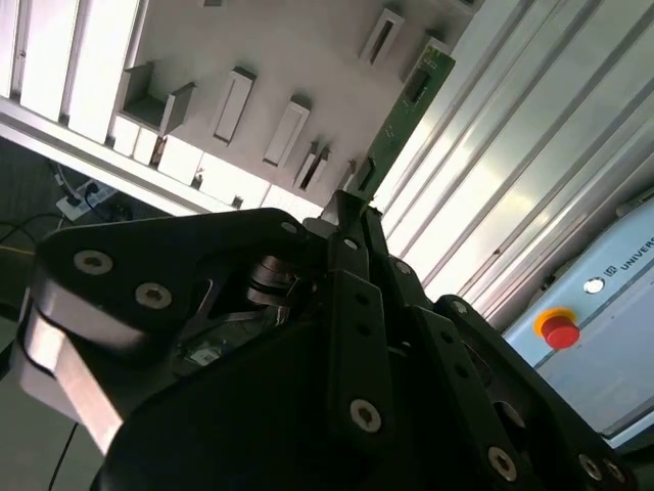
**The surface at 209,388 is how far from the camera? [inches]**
2.5 in

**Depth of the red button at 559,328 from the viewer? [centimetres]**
35.3 cm

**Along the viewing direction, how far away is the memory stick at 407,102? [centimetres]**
15.8 cm

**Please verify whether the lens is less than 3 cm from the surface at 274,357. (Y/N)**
N

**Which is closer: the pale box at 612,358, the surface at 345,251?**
the surface at 345,251

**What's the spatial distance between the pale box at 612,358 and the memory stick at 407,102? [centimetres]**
39.4 cm

